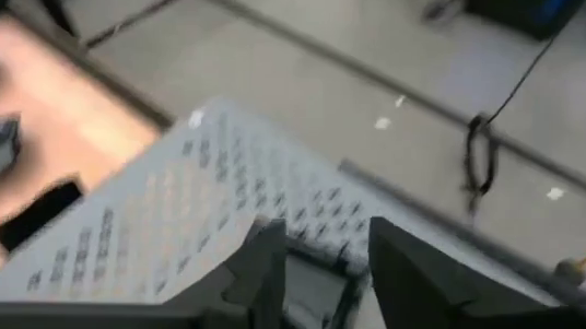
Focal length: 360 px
* **Euclidean the point at 264,101–the point at 503,128 (feet):** 3
* **the point at 196,79 depth from viewpoint (feet):** 6
* **depth of the point at 264,101 (feet):** 5
* **lens-to-point at 503,128 distance (feet):** 5
* **nearer to lens (the point at 381,32 / the point at 269,262):** point at 269,262
